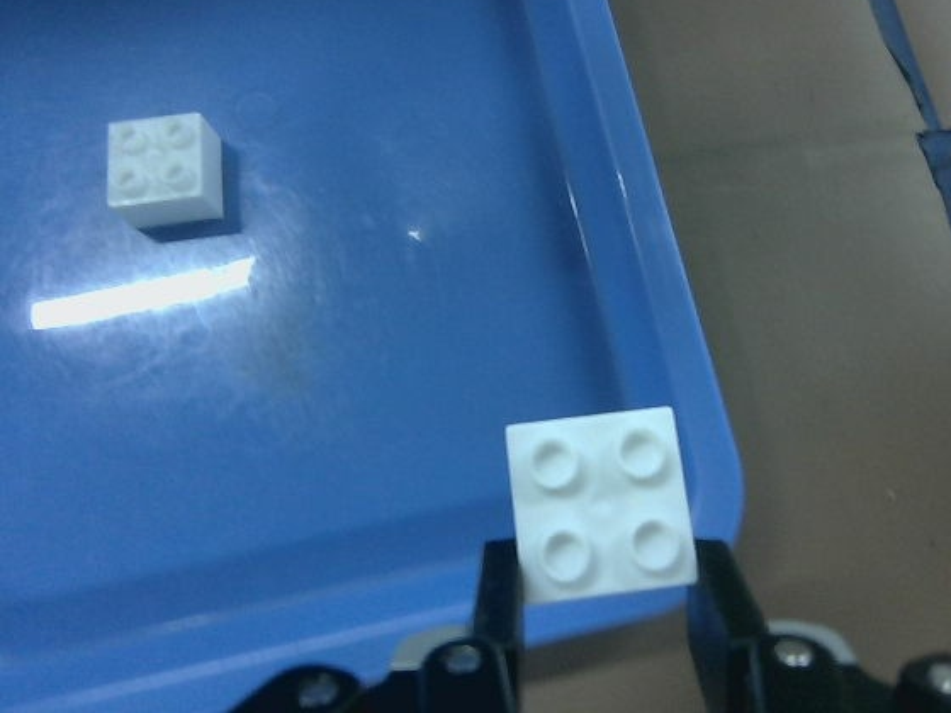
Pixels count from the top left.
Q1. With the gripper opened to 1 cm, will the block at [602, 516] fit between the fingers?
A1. no

